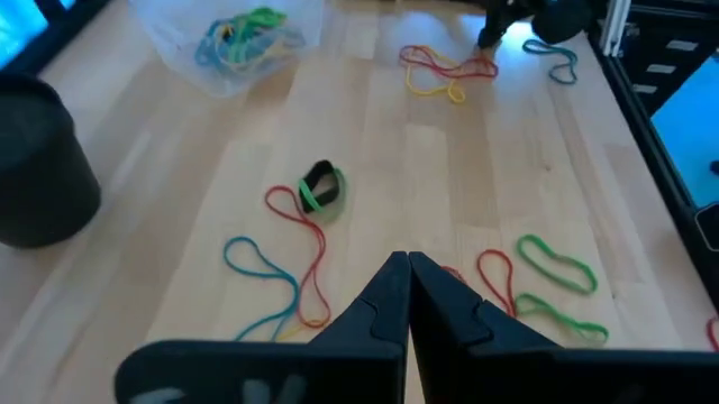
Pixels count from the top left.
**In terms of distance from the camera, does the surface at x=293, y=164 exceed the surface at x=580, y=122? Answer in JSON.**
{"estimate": false}

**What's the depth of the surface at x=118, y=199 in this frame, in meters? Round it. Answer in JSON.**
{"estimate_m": 0.33}

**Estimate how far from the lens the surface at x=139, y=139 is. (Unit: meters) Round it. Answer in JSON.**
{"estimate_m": 0.37}

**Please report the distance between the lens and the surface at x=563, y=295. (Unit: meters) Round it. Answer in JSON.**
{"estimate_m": 0.31}

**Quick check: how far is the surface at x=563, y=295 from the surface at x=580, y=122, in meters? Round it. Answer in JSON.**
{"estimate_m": 0.24}

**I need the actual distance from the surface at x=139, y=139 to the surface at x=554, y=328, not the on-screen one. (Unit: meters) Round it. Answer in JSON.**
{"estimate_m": 0.43}

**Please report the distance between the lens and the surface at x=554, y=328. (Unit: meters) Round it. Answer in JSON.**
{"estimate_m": 0.29}

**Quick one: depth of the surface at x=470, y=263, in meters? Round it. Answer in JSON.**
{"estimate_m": 0.32}

